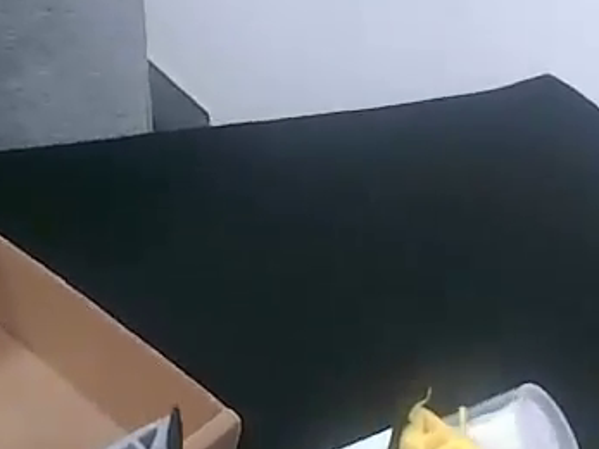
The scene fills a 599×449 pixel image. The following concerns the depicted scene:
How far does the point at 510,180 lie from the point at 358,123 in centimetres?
11.8

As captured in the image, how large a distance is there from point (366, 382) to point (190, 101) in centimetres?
82.5

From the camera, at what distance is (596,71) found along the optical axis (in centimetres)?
71.6

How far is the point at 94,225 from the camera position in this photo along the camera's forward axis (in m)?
0.440

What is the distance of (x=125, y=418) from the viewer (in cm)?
31.9

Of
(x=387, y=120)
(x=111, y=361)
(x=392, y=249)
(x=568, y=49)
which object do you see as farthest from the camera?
(x=568, y=49)

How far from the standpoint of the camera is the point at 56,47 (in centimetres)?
48.8

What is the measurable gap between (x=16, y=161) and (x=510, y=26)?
0.495m

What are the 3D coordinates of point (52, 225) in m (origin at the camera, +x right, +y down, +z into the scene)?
(-0.137, 0.000, 0.432)

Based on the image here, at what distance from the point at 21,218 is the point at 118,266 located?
0.067 meters

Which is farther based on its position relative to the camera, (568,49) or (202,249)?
(568,49)

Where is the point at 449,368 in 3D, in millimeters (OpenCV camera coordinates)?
(75, 72, 391)

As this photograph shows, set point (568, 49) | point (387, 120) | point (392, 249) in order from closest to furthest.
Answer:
point (392, 249), point (387, 120), point (568, 49)

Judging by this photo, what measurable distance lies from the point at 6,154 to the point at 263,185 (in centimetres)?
16.0

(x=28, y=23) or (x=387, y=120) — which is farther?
(x=387, y=120)

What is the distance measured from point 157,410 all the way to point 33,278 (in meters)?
0.081

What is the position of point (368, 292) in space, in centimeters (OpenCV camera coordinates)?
(3.8, 3.7, 42.9)

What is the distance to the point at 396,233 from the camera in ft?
1.578

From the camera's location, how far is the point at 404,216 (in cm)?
50.0

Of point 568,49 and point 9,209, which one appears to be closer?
point 9,209

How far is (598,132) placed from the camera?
653 mm

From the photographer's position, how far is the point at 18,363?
13.43 inches

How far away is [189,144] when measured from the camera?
0.527 m
